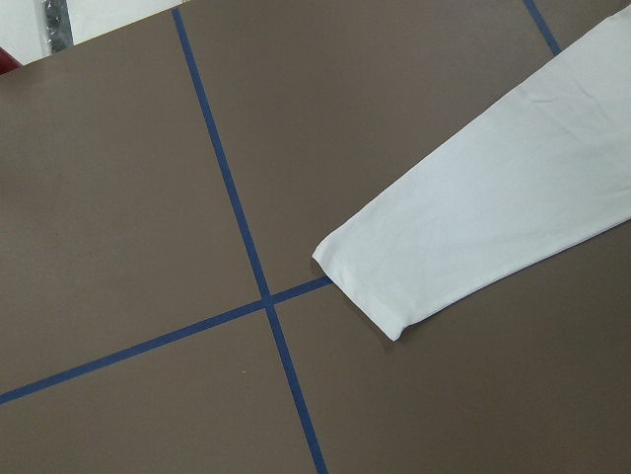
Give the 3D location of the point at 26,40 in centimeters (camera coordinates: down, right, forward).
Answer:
(-31.5, -45.9, 72.2)

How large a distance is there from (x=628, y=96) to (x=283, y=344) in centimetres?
46.3

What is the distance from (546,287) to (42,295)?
0.549m

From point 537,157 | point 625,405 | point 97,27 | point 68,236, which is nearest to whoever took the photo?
point 625,405

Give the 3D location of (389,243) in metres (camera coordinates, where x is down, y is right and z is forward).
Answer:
(0.004, 0.079, 0.493)

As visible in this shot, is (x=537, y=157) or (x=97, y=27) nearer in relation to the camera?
(x=537, y=157)

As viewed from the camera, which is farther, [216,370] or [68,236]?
[68,236]

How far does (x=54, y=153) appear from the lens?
563 millimetres

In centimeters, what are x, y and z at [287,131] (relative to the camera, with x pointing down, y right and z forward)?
(-12.6, -3.3, 53.6)

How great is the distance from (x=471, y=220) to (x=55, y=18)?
711 millimetres

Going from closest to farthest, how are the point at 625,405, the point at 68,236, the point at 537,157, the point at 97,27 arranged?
the point at 625,405 → the point at 537,157 → the point at 68,236 → the point at 97,27

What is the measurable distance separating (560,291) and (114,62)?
1.929 feet

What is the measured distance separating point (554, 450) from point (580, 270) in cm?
17.8

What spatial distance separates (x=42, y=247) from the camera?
0.536 metres

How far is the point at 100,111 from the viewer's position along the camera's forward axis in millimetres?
570

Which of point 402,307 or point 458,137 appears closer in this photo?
point 402,307

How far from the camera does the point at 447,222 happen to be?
0.492 metres

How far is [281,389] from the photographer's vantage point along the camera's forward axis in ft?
1.546

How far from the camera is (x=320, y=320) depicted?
48.3cm

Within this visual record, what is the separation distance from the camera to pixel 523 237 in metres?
0.480

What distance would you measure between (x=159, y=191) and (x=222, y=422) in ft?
0.876

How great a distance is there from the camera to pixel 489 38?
1.757ft

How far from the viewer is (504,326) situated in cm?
46.3
